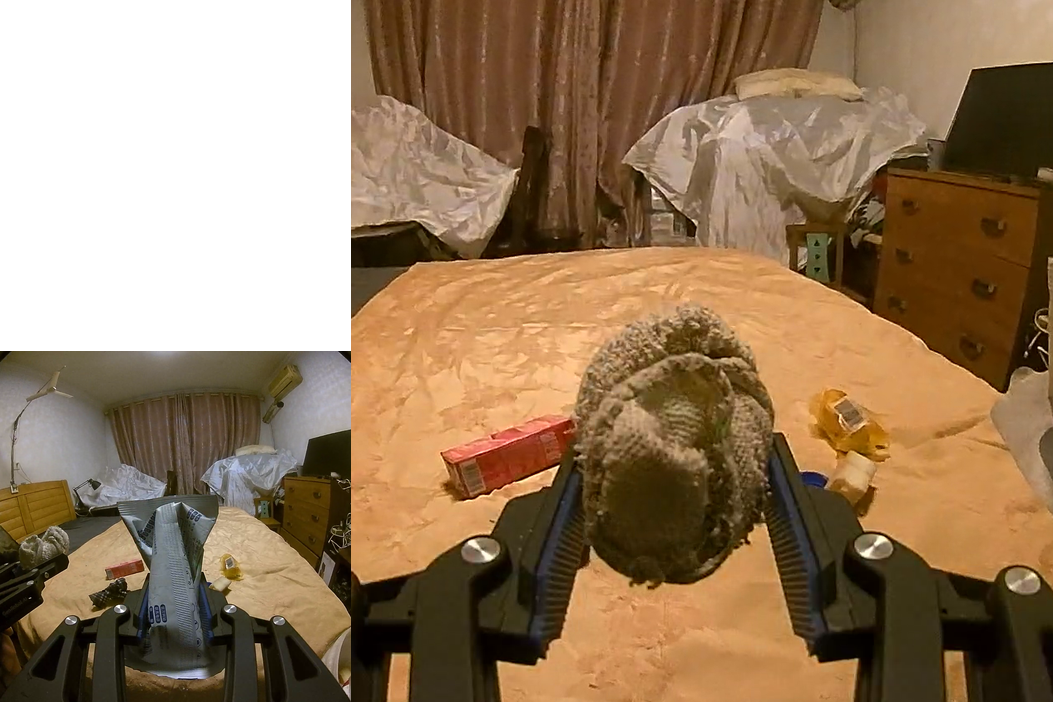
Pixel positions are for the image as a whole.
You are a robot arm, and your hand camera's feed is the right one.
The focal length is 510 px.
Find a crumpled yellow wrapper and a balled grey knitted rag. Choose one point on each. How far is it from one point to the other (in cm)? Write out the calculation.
Crumpled yellow wrapper: at (847, 419), depth ≈ 49.5 cm
Balled grey knitted rag: at (675, 446), depth ≈ 8.5 cm
Gap across the image ≈ 19.0 cm
Depth gap = 49.5 − 8.5 = 41.0 cm
Total distance = √(gap across the image² + depth gap²) = √(19.0² + 41.0²) = 45.2 cm
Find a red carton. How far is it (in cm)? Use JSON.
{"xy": [509, 465], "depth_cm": 43.9}
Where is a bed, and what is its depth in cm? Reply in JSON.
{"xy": [675, 679], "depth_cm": 25.5}
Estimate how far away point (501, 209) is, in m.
2.04
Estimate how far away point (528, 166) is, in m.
2.12
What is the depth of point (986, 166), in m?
1.47
